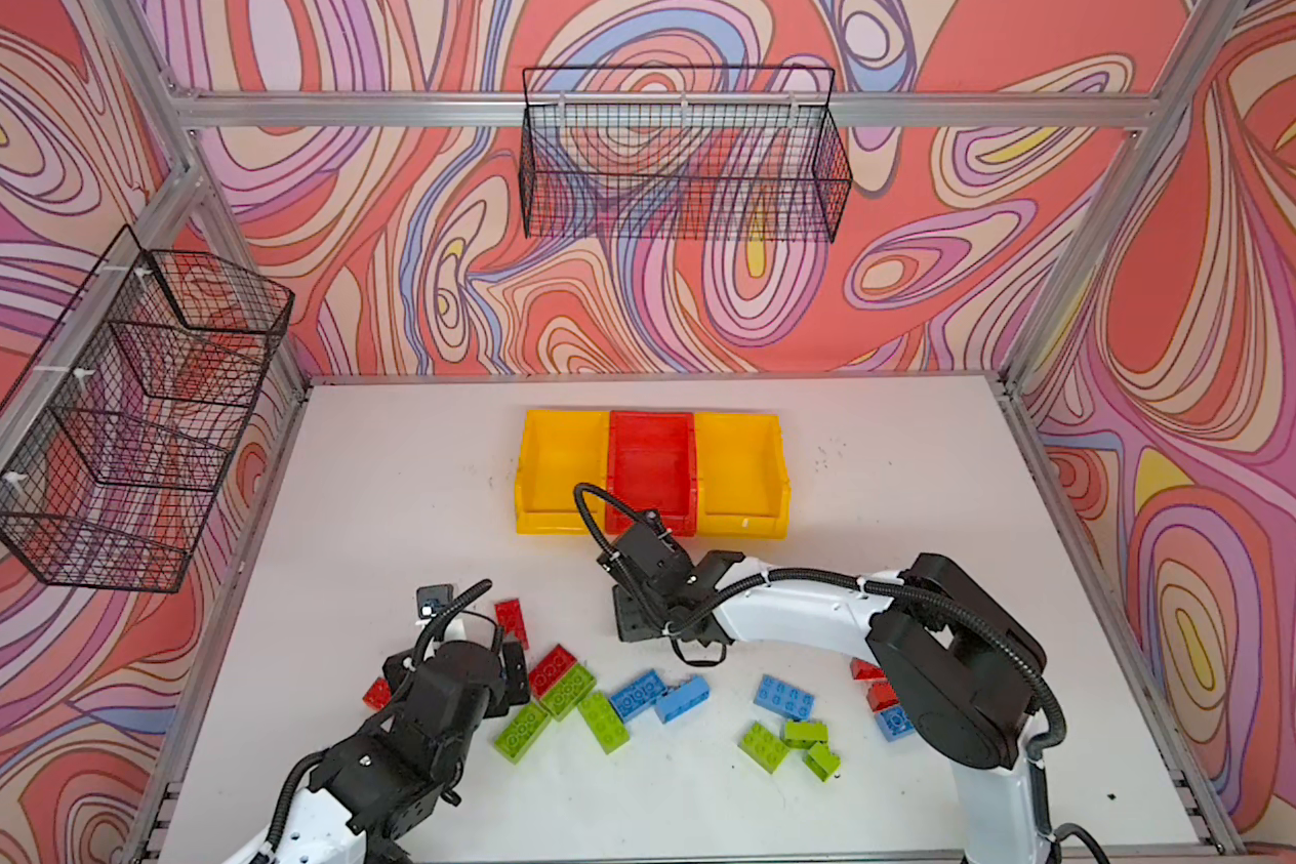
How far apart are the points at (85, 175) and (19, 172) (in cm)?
9.7
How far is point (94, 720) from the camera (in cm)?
79.8
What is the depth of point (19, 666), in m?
0.702
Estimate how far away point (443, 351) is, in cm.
124.4
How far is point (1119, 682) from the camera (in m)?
0.917
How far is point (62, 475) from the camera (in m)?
0.713
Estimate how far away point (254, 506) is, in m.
1.136
